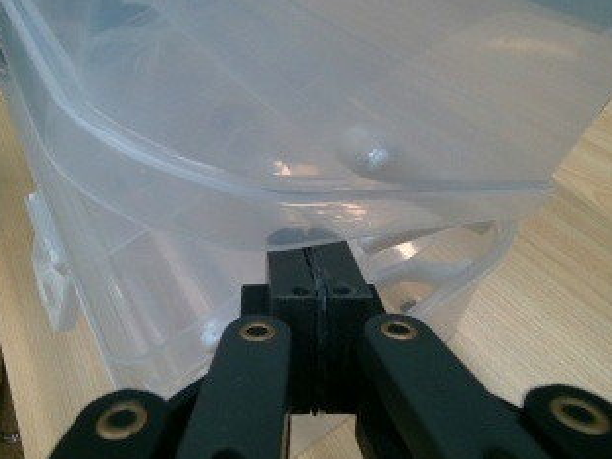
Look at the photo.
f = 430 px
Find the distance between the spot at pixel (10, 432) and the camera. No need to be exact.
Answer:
264 millimetres
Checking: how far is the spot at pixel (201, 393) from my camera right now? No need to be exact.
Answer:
55 millimetres
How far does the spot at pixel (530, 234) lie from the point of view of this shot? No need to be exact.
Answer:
306 millimetres
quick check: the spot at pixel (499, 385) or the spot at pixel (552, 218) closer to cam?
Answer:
the spot at pixel (499, 385)
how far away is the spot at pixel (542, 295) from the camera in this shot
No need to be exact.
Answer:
279 millimetres
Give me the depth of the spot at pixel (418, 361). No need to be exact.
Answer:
63 millimetres
